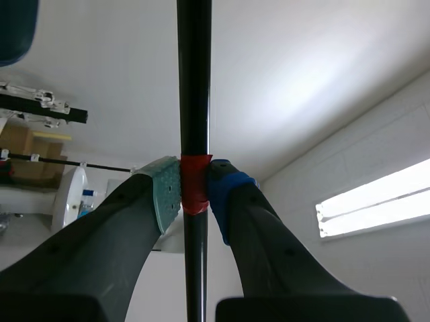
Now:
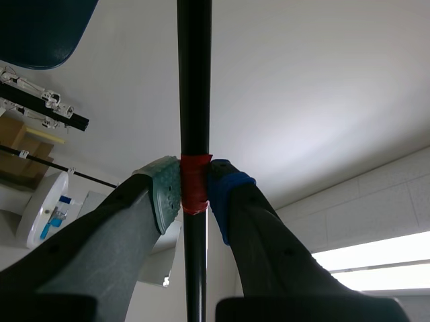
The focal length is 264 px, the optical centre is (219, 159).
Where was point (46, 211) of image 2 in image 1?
[73, 207]
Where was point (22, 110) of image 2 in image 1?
[22, 115]
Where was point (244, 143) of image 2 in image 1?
[246, 101]
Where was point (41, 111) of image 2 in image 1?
[39, 113]
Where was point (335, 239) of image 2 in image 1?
[356, 178]
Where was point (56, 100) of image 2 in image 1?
[50, 99]
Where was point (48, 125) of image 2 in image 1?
[50, 125]
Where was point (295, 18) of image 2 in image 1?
out of view
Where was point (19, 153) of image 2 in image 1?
[31, 158]
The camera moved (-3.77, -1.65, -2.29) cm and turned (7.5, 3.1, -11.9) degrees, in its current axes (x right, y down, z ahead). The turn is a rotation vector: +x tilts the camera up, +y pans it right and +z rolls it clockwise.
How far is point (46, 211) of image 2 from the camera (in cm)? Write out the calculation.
Match in image 1: (73, 207)
Lens distortion: small
With the camera's turn undone = (73, 207) rotated by (-7.5, -3.1, 11.9) degrees = (39, 211)
Shift in x = 39 − 46 = -7 px, too small to triangulate
Estimated depth ≈ 213.5 cm
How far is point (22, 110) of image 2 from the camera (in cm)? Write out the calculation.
Match in image 1: (22, 115)
Lens distortion: small
With the camera's turn undone = (22, 115) rotated by (-7.5, -3.1, 11.9) degrees = (14, 107)
Shift in x = 14 − 22 = -8 px, too small to triangulate
Estimated depth ≈ 181.4 cm
